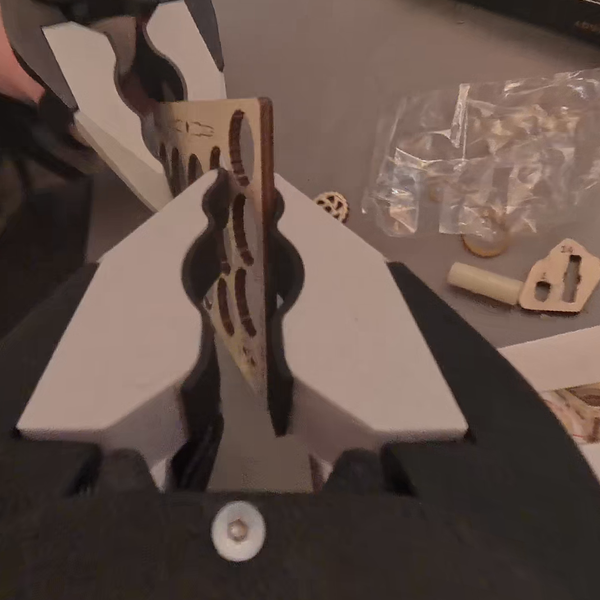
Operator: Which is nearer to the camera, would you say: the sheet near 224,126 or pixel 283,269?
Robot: Pixel 283,269, it seems.
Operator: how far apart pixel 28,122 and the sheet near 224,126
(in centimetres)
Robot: It's about 27.2 cm.
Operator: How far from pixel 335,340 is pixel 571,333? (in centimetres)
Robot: About 12.2 cm apart.
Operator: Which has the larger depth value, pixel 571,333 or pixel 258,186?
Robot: Pixel 571,333, by depth.
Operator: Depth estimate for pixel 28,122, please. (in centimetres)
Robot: Pixel 28,122 sits about 30.6 cm away.
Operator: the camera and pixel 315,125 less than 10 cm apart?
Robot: no
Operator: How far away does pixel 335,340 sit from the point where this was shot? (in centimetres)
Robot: 8.1 cm from the camera.
